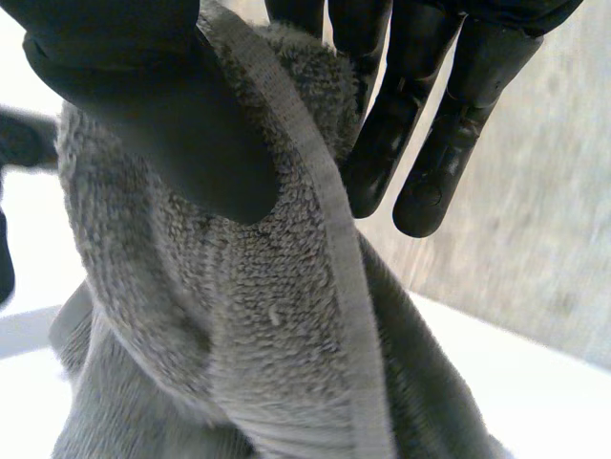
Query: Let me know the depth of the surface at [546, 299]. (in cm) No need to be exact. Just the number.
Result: 52
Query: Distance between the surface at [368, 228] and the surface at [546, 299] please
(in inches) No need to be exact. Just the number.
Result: 11
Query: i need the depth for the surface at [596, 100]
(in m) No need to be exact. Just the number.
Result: 0.48
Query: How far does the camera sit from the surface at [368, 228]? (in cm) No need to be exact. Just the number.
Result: 67
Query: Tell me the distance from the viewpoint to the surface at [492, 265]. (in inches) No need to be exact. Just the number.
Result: 22
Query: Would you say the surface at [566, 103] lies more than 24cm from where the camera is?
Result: yes
